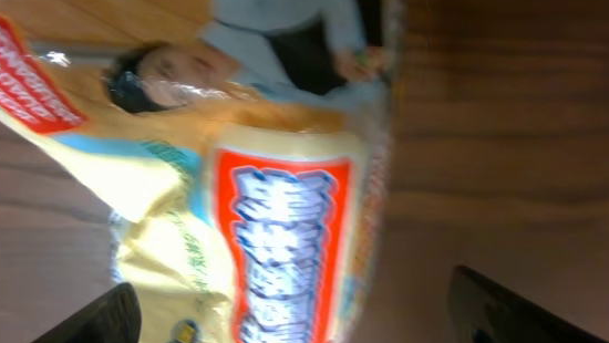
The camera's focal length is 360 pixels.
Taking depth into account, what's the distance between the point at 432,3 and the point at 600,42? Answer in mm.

Roughly 71 millimetres

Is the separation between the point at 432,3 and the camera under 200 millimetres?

Yes

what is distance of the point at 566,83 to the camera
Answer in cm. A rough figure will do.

Roughly 15 centimetres

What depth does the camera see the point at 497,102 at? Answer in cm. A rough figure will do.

Roughly 15 centimetres

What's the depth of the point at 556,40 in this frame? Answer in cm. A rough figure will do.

Roughly 14 centimetres

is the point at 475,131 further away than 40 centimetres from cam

No

